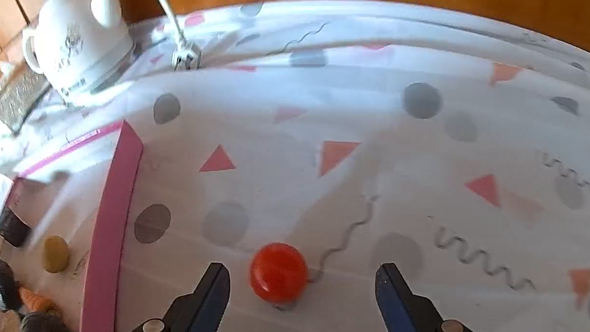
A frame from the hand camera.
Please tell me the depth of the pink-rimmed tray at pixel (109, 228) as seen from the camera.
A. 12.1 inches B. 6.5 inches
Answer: B. 6.5 inches
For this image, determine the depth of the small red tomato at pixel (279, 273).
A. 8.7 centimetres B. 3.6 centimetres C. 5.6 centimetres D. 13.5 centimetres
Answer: D. 13.5 centimetres
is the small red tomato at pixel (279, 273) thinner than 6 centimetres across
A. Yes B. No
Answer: A. Yes
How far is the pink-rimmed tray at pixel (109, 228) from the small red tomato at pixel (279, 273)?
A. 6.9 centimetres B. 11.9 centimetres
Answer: B. 11.9 centimetres
